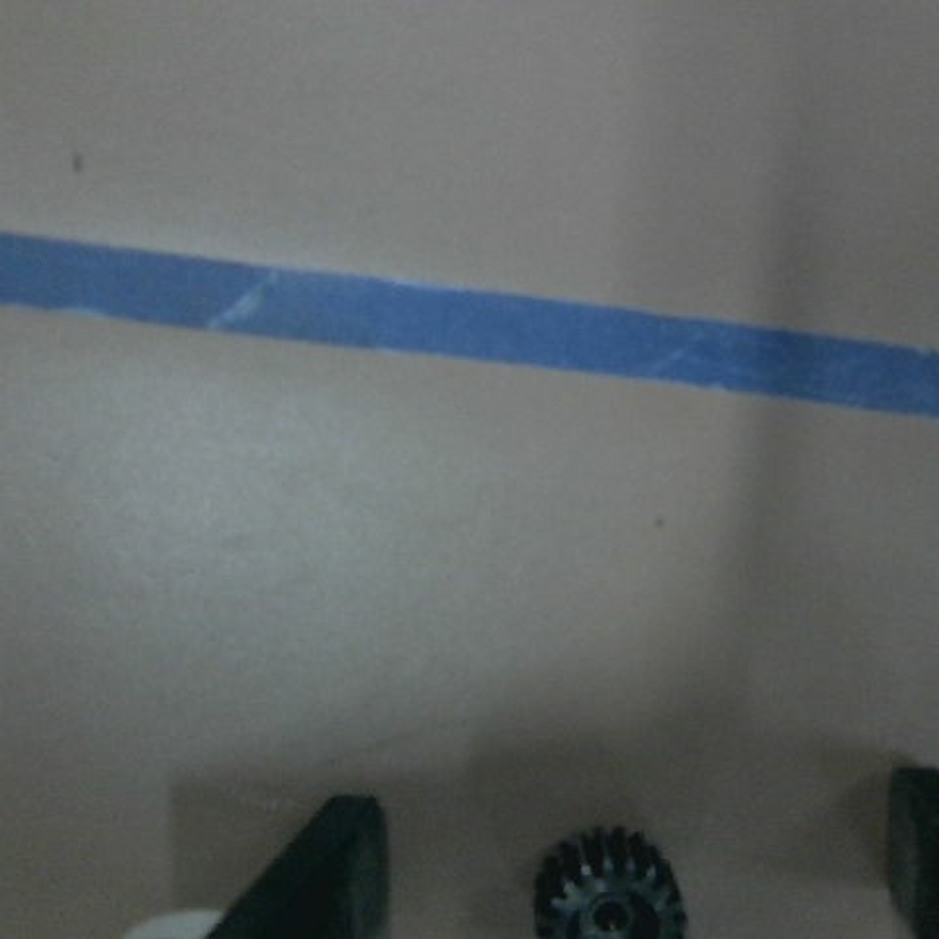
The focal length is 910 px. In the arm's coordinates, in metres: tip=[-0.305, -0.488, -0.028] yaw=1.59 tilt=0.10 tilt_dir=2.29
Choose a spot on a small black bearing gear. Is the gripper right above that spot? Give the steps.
Small black bearing gear: at (607, 891)
Spot straight below the gripper: (623, 798)
Error right in the image ≈ -0.006 m
Error up in the image ≈ -0.002 m
Image right, in the arm's axes = (cos(yaw), sin(yaw)) = (cos(1.59), sin(1.59)) = (-0.019, 1.000)
Image up, in the arm's axes = (-sin(yaw), cos(yaw)) = (-1.000, -0.019)
Move = error right × image right + error up × image up = -0.006 × (-0.019, 1.000) + (-0.002) × (-1.000, -0.019) = (0.002, -0.006) m
Goal = tip + move = (-0.305, -0.488) + (0.002, -0.006) = (-0.303, -0.494) m
Distance to move = √(0.002² + (-0.006)²) = 0.006 m
Lined up (within 0.02 m)? 0.006 < 0.02, so yes
